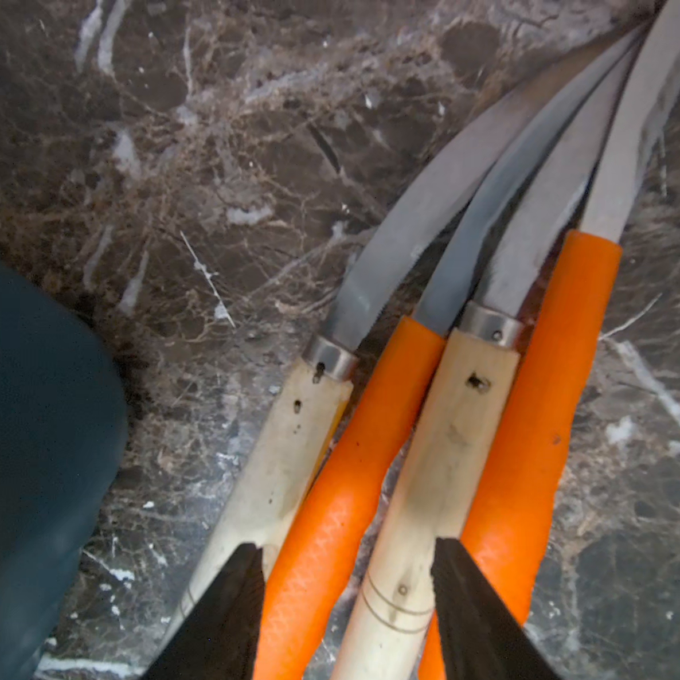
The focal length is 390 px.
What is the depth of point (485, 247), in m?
0.115
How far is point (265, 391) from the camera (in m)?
0.137
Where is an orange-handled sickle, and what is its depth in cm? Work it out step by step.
Pixel: (505, 536)
Endpoints: (503, 414), (569, 432)
Size in the image = √((569 - 503)² + (432 - 414)²) = 68 px
Real size ≈ 2.0 cm
Depth = focal length × real size / size in the image = 390 × 2.0 / 68 = 11.5 cm
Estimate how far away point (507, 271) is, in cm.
11.1
